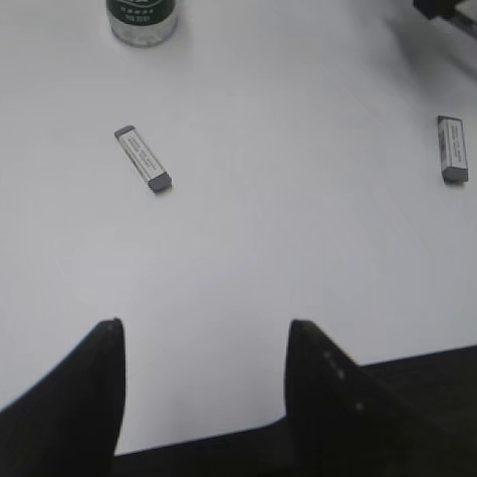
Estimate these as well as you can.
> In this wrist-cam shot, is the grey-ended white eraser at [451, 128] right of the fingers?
yes
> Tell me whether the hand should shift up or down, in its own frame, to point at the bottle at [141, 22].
up
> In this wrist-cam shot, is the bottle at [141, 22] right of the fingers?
no
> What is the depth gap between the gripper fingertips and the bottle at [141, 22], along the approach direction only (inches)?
approximately 13.1 in
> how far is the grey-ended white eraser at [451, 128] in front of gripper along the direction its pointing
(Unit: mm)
approximately 292 mm
